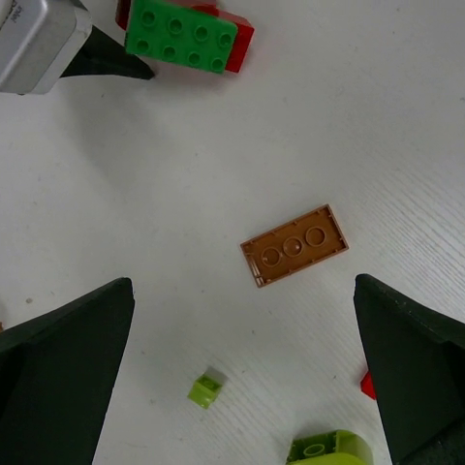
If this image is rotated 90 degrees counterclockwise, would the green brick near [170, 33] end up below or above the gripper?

below

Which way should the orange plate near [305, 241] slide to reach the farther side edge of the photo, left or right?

left

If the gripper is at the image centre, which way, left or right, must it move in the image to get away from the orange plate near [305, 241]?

left

